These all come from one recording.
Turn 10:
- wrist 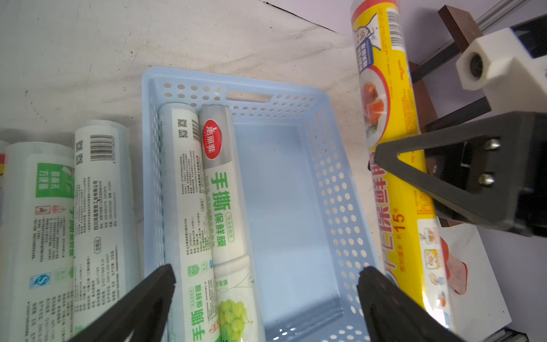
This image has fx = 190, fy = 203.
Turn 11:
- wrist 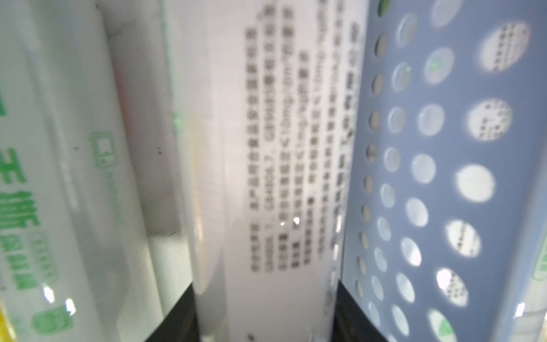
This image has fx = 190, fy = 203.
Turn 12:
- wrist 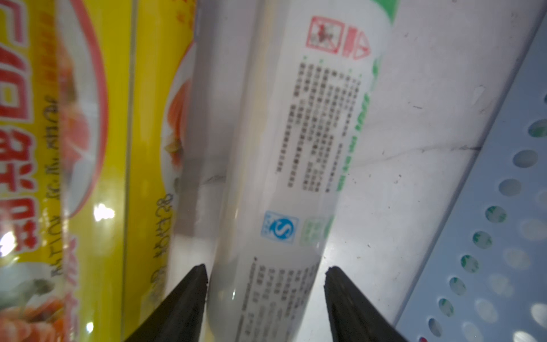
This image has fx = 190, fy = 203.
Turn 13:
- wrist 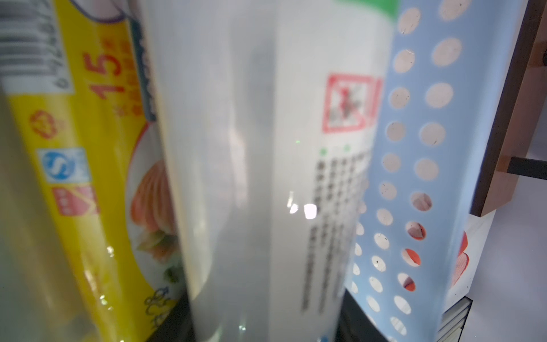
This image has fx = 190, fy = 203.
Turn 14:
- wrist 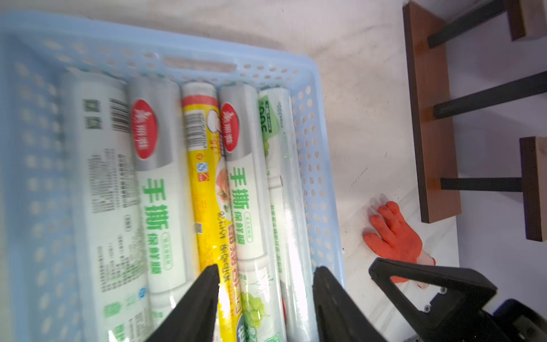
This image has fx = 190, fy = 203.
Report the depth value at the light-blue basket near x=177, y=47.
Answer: 15.6 centimeters.
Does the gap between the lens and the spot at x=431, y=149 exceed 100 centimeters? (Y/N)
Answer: N.
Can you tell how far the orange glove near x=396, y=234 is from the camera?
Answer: 36.5 centimeters.
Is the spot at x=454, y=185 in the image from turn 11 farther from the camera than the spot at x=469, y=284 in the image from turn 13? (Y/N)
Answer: N.
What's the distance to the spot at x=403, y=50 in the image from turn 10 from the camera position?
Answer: 17.4 centimeters.
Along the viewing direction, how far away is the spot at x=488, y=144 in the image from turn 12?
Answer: 11.0 centimeters.
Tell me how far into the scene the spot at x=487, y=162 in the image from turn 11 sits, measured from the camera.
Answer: 5.3 centimeters.
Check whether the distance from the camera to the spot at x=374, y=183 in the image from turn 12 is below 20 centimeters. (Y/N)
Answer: Y.
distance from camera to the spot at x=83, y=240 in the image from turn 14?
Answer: 15.3 centimeters.
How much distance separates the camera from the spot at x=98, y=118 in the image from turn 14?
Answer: 15.8 centimeters.
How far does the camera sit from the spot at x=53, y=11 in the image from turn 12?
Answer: 5.9 centimeters.
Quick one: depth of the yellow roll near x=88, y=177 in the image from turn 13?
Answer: 5.7 centimeters.
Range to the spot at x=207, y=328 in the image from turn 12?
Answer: 8.4 centimeters.
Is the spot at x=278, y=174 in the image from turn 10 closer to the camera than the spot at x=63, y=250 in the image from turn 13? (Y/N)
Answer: N.
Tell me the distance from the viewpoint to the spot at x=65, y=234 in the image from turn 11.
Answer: 6.6 centimeters.
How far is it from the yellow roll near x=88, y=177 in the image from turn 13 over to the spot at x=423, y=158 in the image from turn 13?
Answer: 12.1 centimeters.
